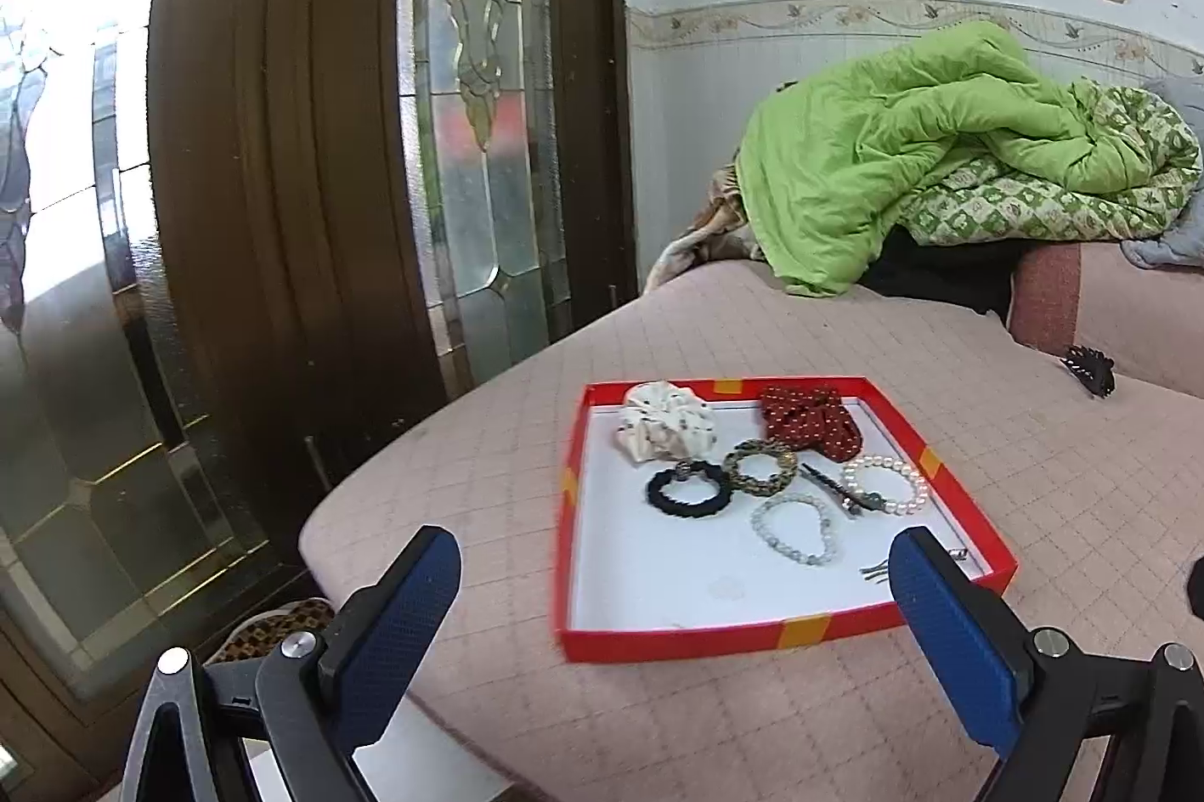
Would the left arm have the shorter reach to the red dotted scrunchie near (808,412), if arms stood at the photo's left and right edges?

no

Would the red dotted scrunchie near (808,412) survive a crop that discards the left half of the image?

yes

